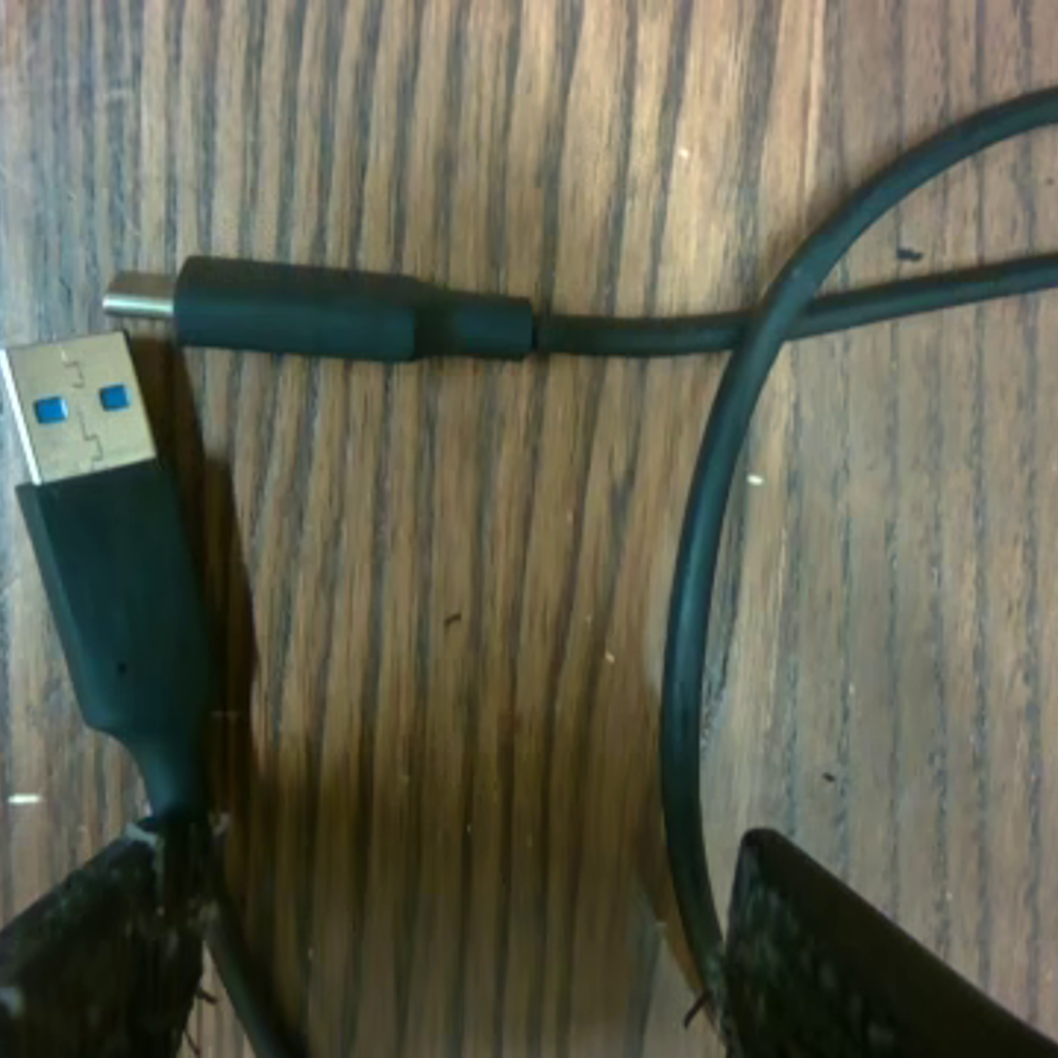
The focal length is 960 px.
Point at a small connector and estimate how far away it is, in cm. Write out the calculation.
Pixel: (69, 380)
Opposite edges: (59, 341), (92, 473)
Size in the image = √((92 − 59)² + (473 − 341)²) = 136 px
Actual size ≈ 1.3 cm
Depth = focal length × actual size / size in the image = 960 × 1.3 / 136 = 9.2 cm
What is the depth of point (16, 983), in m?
0.061
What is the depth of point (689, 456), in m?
0.109
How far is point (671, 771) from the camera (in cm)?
11.2
